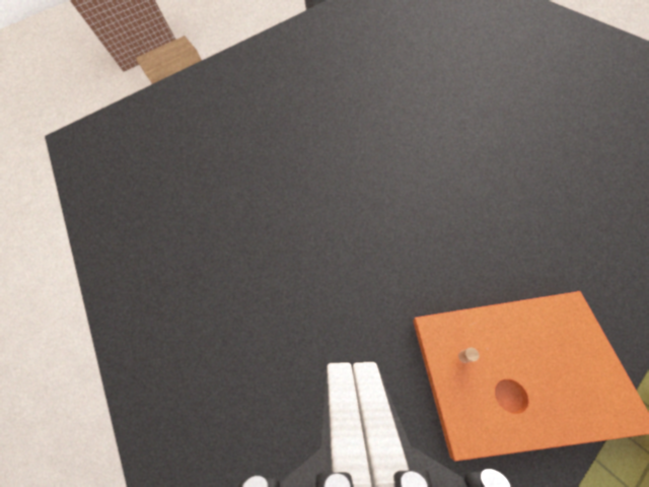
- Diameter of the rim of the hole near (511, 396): 24 mm
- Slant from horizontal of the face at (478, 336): 0 degrees
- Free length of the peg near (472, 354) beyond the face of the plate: 19 mm
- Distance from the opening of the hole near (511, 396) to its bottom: 10 mm
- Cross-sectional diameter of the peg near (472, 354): 9 mm
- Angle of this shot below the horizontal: 63 degrees
